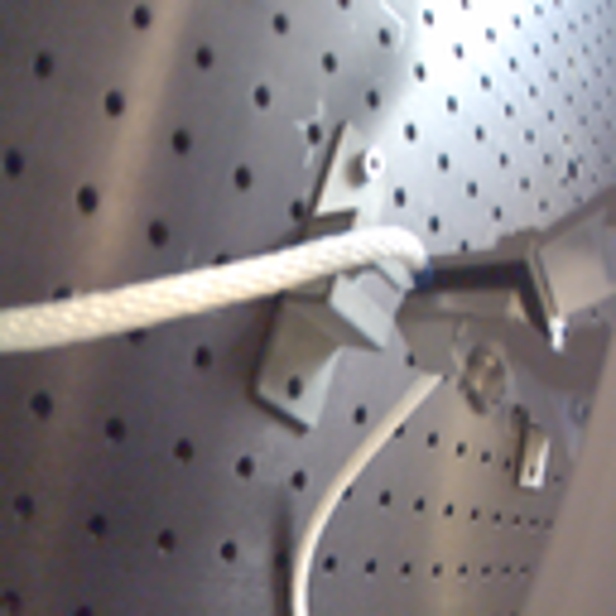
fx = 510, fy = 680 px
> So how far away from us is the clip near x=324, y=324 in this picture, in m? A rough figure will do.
0.18 m
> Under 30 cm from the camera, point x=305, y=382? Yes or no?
yes
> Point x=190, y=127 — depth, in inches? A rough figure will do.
6 in
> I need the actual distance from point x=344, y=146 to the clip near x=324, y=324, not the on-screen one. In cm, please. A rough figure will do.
5 cm
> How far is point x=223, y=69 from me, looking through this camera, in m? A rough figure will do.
0.17 m
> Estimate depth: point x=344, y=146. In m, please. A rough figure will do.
0.19 m
